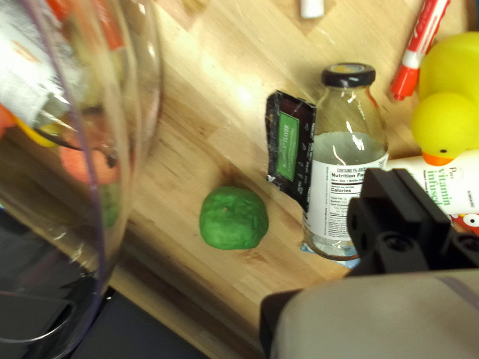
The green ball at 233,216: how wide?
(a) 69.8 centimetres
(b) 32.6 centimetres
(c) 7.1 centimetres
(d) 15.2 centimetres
(c) 7.1 centimetres
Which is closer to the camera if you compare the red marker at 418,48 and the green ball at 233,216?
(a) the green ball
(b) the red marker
(b) the red marker
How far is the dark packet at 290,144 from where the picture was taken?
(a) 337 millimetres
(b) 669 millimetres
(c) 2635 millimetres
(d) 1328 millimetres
(a) 337 millimetres
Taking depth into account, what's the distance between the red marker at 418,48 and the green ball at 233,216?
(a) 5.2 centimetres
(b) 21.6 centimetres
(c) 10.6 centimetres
(b) 21.6 centimetres
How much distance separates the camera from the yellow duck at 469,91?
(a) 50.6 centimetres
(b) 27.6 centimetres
(b) 27.6 centimetres
